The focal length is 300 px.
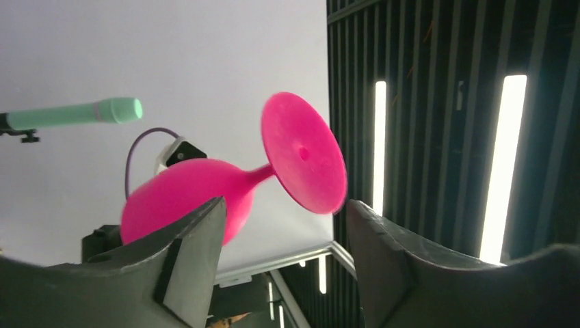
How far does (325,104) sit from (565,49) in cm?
115.7

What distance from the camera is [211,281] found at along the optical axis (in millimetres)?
139

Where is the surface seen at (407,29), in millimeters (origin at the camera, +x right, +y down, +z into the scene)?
(797, -917, 1983)

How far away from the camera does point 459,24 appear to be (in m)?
1.613

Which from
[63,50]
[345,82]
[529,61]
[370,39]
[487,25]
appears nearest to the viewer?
[63,50]

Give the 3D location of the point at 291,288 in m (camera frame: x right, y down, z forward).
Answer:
(0.013, 1.715, 4.071)

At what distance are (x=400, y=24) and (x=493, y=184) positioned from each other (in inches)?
47.90

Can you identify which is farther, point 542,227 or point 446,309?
point 542,227

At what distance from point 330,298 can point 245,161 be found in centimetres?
321.1

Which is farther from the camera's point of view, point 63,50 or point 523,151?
point 523,151

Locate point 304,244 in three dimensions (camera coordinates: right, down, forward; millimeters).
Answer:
(51, 281, 1034)

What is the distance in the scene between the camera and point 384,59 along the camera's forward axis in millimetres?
2259

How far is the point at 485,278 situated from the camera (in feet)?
0.161

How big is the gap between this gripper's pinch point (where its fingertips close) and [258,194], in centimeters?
78.9

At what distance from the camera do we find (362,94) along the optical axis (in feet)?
8.508

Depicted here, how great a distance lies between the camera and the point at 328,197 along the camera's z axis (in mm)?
165

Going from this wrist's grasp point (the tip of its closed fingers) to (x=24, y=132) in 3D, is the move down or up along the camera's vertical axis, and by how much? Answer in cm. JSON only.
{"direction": "up", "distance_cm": 7.5}

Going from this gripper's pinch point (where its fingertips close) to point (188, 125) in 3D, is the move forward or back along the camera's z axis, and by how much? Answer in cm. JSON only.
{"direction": "forward", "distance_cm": 66.0}

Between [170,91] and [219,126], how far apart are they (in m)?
0.155

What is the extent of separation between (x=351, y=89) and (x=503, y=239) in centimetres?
170.3

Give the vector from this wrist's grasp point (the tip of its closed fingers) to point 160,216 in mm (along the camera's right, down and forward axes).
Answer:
(-90, 19, 62)

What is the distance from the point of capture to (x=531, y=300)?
44 millimetres

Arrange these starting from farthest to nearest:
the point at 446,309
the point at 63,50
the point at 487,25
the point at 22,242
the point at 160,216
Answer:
the point at 487,25
the point at 22,242
the point at 63,50
the point at 160,216
the point at 446,309

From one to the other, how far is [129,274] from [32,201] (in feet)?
2.896

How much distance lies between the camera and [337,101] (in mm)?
2970

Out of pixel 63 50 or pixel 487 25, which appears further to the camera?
pixel 487 25

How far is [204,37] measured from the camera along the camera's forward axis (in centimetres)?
77.5
